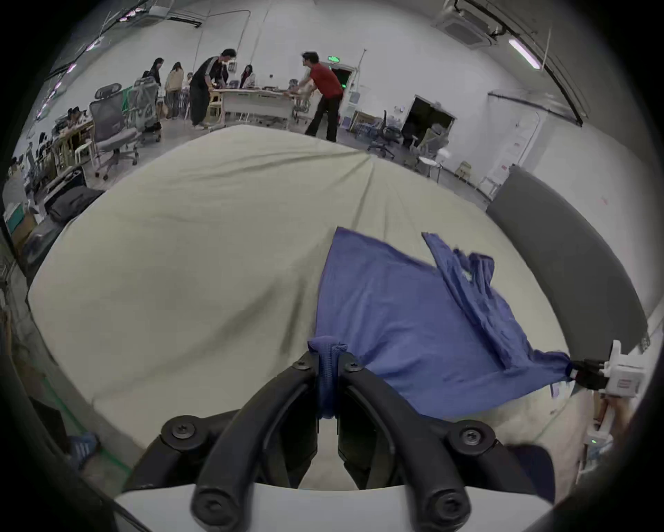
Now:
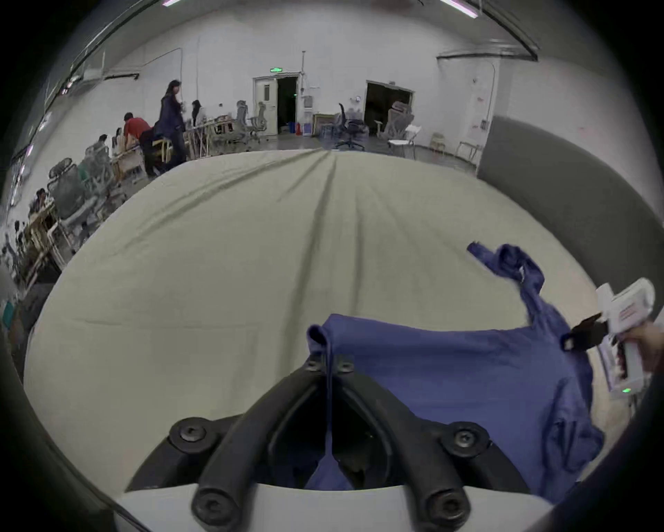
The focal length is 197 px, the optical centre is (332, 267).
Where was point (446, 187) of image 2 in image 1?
[453, 212]
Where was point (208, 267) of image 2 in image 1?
[294, 210]
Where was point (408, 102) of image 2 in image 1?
[448, 126]
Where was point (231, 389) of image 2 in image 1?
[314, 272]
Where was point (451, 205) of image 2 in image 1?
[451, 225]
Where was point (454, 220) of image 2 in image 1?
[449, 234]
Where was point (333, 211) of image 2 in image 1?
[372, 203]
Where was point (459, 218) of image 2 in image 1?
[453, 235]
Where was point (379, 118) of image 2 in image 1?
[416, 132]
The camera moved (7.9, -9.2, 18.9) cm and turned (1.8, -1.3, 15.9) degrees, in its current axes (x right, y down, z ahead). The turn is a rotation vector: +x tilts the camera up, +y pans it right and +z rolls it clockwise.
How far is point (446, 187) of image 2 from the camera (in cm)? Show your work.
In image 1: (453, 212)
Lens distortion: too large to triangulate
Estimated depth ~ 66.7 cm
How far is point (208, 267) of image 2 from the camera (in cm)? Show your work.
In image 1: (294, 210)
Lens distortion: too large to triangulate
Estimated depth ~ 26.2 cm
